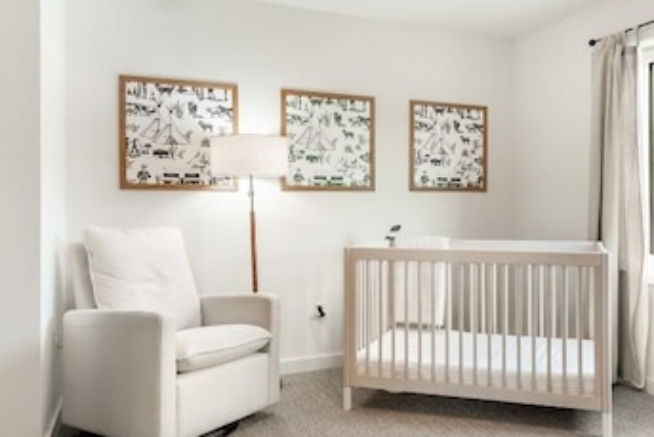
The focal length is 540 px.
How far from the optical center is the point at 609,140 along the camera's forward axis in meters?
3.07

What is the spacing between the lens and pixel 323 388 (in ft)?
10.9

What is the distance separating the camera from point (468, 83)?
4015mm

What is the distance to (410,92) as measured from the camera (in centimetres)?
388

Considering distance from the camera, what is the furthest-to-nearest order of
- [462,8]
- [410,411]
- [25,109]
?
1. [462,8]
2. [410,411]
3. [25,109]

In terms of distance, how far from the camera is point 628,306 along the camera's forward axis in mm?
2988

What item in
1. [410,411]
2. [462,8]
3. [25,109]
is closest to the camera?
[25,109]

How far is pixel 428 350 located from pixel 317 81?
1908 millimetres

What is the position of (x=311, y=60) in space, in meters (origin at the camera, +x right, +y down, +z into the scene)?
(-0.08, -1.06, 3.65)

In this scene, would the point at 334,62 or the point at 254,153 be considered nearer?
the point at 254,153

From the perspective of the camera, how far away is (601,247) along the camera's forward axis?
2.81 m

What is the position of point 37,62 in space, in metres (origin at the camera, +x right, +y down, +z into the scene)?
(-1.16, -0.64, 2.42)

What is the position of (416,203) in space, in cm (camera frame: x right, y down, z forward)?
(67, -11, 391)

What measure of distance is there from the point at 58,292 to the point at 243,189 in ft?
3.74

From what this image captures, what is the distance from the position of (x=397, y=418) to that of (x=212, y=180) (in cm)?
177

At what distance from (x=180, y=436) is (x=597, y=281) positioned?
1.97 m

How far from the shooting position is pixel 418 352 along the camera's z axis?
9.20 feet

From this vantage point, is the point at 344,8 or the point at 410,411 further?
the point at 344,8

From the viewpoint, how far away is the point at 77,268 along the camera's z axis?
3020mm

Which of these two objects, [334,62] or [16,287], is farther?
[334,62]

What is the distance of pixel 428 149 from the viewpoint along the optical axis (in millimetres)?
3933

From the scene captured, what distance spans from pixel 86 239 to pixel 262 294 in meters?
0.90

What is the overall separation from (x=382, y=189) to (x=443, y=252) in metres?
1.19
